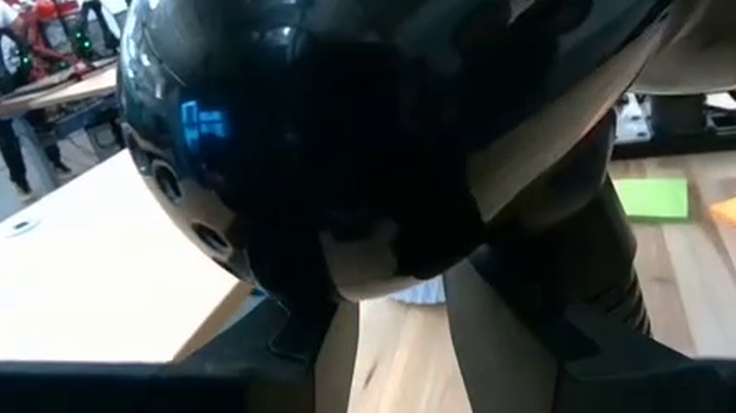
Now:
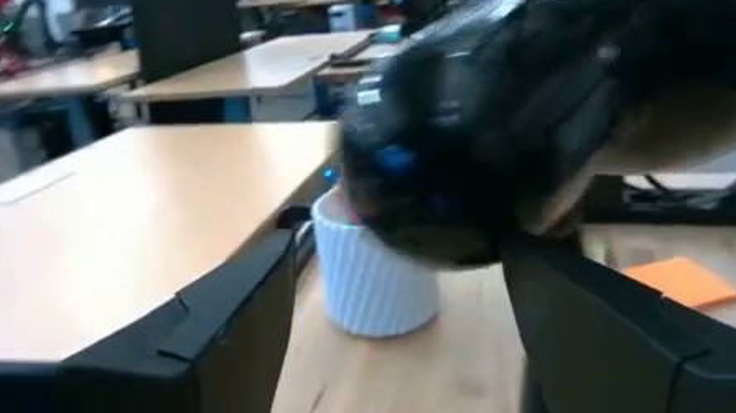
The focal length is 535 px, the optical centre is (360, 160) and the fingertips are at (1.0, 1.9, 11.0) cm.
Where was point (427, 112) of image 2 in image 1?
[241, 20]
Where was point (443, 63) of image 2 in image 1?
out of view
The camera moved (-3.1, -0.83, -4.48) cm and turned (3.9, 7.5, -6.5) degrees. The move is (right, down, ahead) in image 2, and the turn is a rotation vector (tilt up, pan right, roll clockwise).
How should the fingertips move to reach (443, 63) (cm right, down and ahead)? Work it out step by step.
Match in image 1: out of view, so can't triangulate
Depth by eye: about 11.4 cm
Right of the camera = (x - centre x) * depth / focal length = (443 - 360) * 11.4 / 535 = 1.8 cm
Down from the camera = (y - centre y) * depth / focal length = (63 - 160) * 11.4 / 535 = -2.1 cm
Offset = (right, down, depth) - fingertips = (1.8, -2.1, 11.4) - (1.0, 1.9, 11.0) = (0.8, -4.0, 0.4) cm
Would the fingertips close on that exact spot? no
